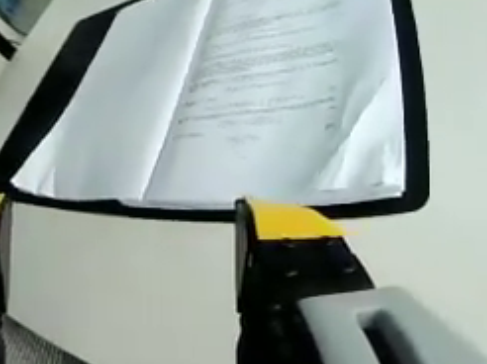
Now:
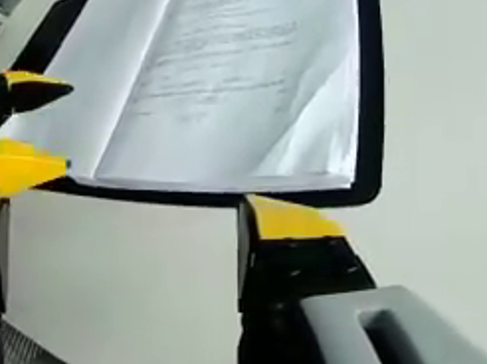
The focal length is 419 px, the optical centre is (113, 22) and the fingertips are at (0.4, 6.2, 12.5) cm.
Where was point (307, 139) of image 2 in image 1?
[361, 153]
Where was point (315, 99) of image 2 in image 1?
[365, 115]
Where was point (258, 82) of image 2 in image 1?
[307, 100]
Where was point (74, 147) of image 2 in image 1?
[119, 169]
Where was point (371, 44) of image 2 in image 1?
[410, 59]
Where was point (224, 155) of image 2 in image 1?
[279, 172]
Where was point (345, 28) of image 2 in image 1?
[386, 45]
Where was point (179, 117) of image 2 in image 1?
[229, 138]
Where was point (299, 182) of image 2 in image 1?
[355, 194]
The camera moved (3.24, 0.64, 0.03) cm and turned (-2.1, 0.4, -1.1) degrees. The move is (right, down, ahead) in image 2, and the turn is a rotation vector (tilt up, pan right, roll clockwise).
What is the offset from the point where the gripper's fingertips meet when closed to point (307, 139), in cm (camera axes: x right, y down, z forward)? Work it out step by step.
Same point in image 1: (361, 153)
Lens distortion: too large to triangulate
Estimated depth ~ 19.9 cm
Right of the camera ~ 10.3 cm
Down from the camera ~ 6.2 cm
Offset = (right, down, depth) - fingertips = (10.3, 6.2, 19.9) - (0.4, 6.2, 12.5) = (9.9, 0.0, 7.4) cm
Between the fingers? no
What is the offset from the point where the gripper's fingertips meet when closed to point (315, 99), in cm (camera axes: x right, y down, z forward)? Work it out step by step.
Same point in image 1: (365, 115)
Lens distortion: too large to triangulate
Estimated depth ~ 21.4 cm
Right of the camera ~ 11.4 cm
Down from the camera ~ 4.4 cm
Offset = (right, down, depth) - fingertips = (11.4, 4.4, 21.4) - (0.4, 6.2, 12.5) = (11.0, -1.8, 8.9) cm
Between the fingers? no
